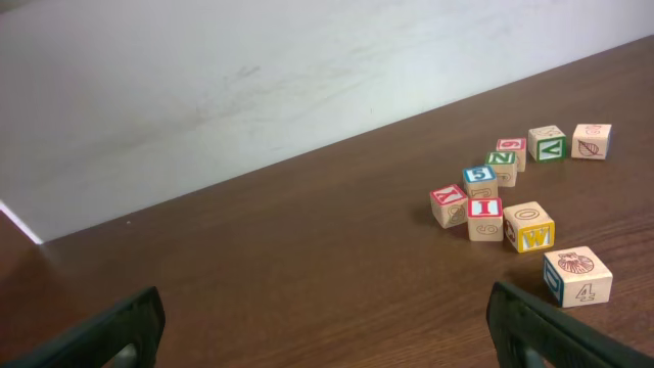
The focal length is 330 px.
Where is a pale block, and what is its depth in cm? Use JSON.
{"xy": [577, 276], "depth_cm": 23.3}
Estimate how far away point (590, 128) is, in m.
0.376
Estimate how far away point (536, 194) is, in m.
0.352
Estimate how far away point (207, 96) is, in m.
0.569
